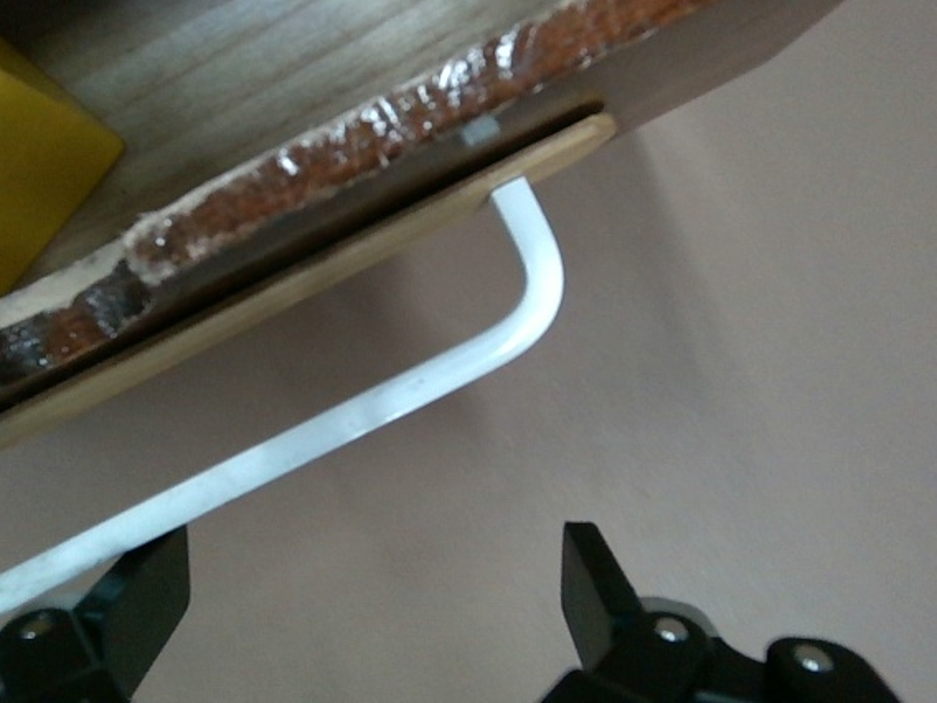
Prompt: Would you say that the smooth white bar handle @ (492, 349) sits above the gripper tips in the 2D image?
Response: yes

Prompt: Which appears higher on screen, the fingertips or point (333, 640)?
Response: the fingertips

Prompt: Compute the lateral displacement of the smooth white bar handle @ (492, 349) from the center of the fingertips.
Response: 25 mm right

